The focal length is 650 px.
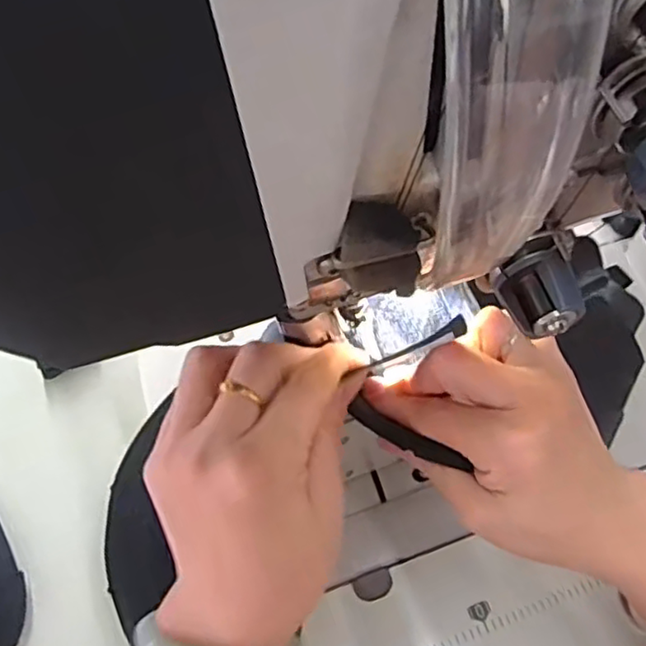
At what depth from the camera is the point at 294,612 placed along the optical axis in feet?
0.833

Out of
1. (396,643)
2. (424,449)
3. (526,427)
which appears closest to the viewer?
(526,427)

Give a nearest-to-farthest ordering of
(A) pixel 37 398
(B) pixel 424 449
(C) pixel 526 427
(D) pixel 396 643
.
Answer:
1. (C) pixel 526 427
2. (B) pixel 424 449
3. (D) pixel 396 643
4. (A) pixel 37 398

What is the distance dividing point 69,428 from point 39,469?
0.038m

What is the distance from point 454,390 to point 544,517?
2.40 inches

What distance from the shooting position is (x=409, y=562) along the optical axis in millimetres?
438

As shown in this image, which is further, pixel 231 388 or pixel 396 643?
pixel 396 643

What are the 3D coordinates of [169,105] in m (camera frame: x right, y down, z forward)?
(-0.027, -0.038, 0.118)

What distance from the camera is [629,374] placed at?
0.369 m

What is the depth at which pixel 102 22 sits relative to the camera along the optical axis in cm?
10.4

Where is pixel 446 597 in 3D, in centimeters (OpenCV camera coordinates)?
(8.1, 18.0, 42.3)

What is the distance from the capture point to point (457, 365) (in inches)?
10.26

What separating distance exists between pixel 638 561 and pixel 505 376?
0.328 ft

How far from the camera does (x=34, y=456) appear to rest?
510mm

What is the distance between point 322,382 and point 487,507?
83mm

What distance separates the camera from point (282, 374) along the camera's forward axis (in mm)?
255

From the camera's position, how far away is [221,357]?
0.261 metres

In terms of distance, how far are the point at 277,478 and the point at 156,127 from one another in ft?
0.472

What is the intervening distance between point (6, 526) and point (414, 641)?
0.937 feet

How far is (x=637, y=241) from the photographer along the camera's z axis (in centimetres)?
52.0

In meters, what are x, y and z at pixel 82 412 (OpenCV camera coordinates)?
(-0.187, 0.070, 0.536)

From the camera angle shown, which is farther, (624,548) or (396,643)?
(396,643)
